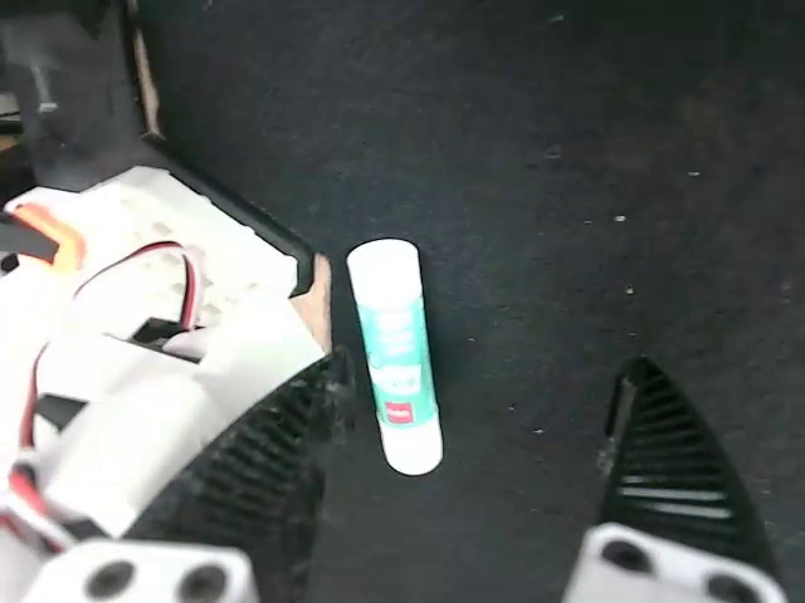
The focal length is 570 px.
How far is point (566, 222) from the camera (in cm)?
16.4
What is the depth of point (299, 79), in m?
0.154
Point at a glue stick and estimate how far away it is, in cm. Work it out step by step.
Pixel: (393, 356)
Edges: (367, 363), (429, 351)
Apparent size = √((429 − 367)² + (363 − 351)²) = 63 px
Actual size ≈ 2.0 cm
Depth = focal length × actual size / apparent size = 570 × 2.0 / 63 = 18.1 cm
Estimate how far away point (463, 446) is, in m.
0.215
